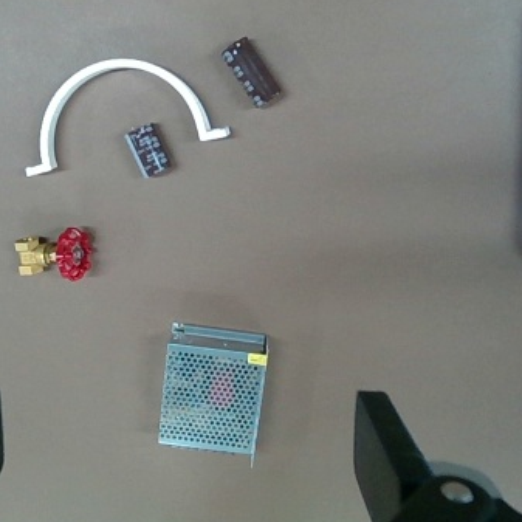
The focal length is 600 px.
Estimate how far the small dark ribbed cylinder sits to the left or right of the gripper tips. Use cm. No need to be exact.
5 cm to the left.
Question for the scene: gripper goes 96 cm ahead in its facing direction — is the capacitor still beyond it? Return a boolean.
False
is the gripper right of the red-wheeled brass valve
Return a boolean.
True
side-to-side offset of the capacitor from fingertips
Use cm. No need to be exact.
4 cm to the right.
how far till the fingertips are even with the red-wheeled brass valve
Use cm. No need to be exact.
41 cm.
